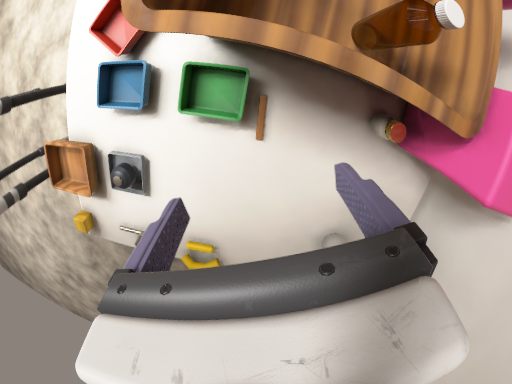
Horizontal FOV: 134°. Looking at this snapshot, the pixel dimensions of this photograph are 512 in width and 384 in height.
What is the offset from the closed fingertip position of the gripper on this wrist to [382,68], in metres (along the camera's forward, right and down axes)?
(0.005, 0.117, -0.116)

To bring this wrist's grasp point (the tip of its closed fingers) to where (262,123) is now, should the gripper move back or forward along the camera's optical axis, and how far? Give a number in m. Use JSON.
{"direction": "forward", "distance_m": 0.224}

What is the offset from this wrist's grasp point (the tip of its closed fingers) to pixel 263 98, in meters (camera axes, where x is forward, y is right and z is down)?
(0.202, 0.012, -0.162)

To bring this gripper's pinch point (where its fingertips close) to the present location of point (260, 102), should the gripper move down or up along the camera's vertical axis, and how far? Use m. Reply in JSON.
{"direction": "up", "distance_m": 0.156}

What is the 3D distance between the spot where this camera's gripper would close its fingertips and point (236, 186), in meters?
0.294

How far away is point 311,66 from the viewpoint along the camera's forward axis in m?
0.329

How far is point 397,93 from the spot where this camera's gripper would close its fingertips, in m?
0.169

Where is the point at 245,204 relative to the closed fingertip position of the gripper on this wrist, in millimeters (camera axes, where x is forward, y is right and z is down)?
(312, -24, 26)

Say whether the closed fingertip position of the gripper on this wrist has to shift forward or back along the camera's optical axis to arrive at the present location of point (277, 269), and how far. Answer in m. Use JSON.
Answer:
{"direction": "back", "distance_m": 0.092}

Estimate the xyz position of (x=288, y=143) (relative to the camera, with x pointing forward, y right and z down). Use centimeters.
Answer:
(39.9, 6.1, -9.1)

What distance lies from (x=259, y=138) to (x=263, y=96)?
0.077 meters

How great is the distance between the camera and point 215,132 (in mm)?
391

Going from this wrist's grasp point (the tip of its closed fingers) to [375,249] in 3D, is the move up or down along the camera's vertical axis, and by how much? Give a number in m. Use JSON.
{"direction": "down", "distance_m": 0.016}

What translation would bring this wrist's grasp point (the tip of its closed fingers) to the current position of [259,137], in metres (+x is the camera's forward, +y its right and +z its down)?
(0.236, 0.005, -0.100)

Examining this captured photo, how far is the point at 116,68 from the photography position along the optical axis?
1.046 ft

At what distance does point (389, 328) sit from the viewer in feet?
0.114

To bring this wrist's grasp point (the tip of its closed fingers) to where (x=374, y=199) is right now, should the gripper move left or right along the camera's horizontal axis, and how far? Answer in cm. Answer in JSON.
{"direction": "right", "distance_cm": 5.7}

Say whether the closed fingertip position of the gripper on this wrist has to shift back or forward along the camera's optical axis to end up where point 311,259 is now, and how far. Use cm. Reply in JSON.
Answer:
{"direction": "back", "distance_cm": 9.2}
